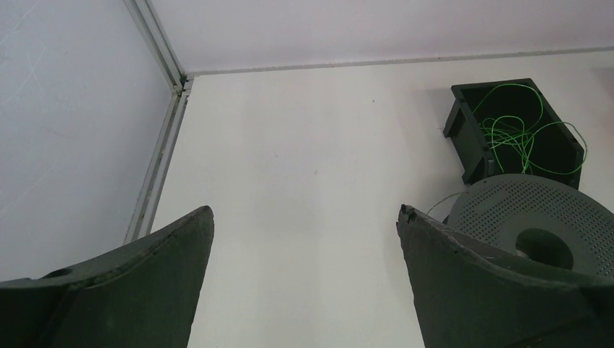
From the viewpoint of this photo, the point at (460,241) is 10 centimeters away.
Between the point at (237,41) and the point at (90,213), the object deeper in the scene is the point at (237,41).
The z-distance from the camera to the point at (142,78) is 55 centimeters.
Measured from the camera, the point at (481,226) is 35 centimeters away.
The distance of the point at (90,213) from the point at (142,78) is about 26 centimeters.
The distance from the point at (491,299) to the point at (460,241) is 3 centimeters.
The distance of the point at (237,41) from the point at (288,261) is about 44 centimeters.
